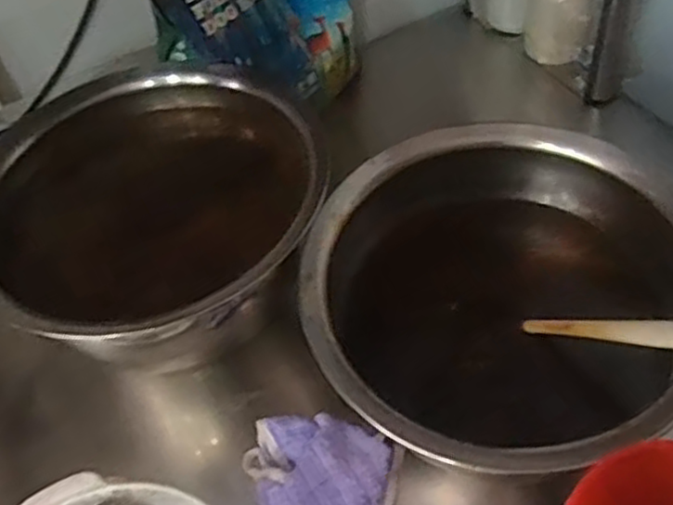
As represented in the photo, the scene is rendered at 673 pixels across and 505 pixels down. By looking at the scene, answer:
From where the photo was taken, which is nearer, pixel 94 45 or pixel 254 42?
pixel 254 42

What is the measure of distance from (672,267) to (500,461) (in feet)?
0.74

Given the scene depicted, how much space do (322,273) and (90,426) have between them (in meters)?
0.43

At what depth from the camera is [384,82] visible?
43.64 inches

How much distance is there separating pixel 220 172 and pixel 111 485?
28.1cm

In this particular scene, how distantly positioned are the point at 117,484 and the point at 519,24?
70.9 cm

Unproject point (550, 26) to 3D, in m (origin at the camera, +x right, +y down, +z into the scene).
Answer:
(0.270, -0.285, 0.860)

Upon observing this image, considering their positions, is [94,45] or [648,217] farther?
[94,45]

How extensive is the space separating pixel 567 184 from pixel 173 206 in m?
0.36

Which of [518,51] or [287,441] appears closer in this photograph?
[287,441]

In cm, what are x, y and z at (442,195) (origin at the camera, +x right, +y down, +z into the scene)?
(10.7, -5.8, 70.9)

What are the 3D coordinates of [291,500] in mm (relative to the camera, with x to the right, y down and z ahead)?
(-31, 183, 555)

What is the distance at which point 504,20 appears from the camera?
0.93 meters

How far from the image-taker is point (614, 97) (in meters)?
0.86

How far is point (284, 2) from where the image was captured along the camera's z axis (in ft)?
2.50

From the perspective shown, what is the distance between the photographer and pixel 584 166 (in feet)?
1.96

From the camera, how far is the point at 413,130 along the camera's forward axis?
1.15 meters

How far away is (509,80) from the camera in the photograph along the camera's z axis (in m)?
1.03

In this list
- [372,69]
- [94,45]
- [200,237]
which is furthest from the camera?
[372,69]

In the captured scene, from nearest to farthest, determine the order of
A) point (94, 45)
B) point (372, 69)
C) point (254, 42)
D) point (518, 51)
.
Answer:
point (254, 42), point (94, 45), point (518, 51), point (372, 69)

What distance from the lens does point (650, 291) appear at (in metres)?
0.59

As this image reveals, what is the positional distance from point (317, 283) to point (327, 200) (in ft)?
0.24

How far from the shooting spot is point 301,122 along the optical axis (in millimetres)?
672
